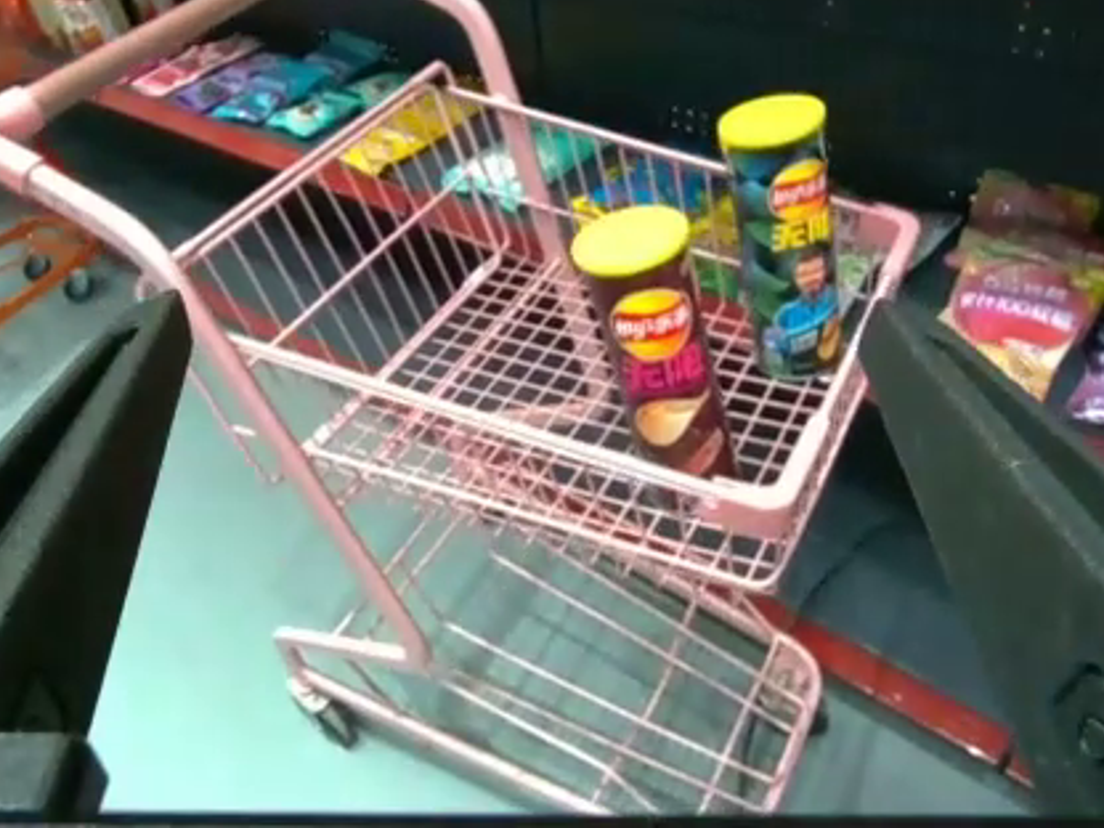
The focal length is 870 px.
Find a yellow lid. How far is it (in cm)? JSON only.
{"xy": [630, 242], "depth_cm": 50.3}
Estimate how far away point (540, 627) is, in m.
1.188
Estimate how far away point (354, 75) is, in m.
1.390
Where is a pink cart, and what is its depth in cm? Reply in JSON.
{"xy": [558, 563], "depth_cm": 124.5}
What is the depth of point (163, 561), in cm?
138.8
